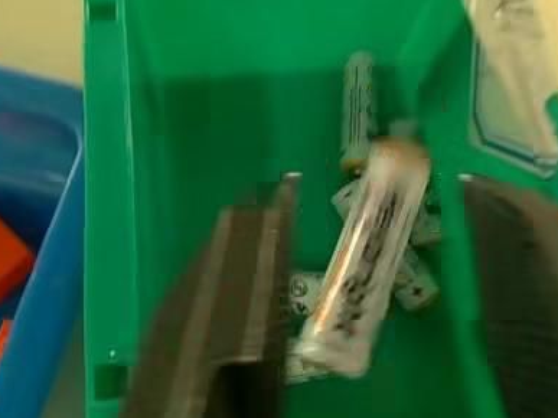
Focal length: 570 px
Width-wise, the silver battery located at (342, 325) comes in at 22 mm.
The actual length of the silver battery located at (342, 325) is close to 80 mm.
